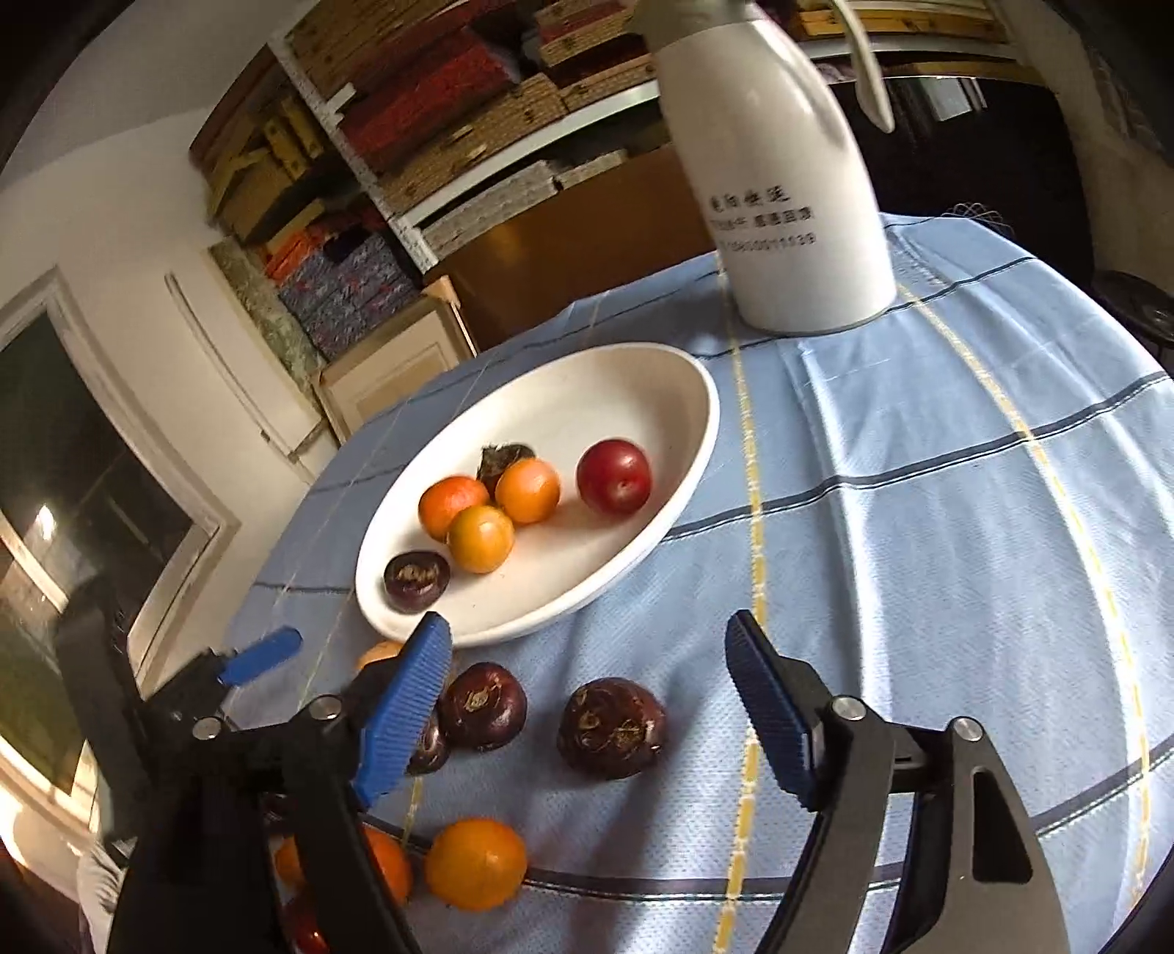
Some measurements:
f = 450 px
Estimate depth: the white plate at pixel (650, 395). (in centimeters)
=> 30.1 centimeters
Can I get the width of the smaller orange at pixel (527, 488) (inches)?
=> 1.5 inches
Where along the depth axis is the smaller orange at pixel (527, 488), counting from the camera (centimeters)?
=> 25.1 centimeters
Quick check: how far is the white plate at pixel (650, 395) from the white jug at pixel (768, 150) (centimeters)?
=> 19.1 centimeters
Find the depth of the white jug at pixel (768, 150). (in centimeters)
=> 20.5 centimeters
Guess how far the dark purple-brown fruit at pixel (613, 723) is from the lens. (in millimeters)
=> 145 millimeters
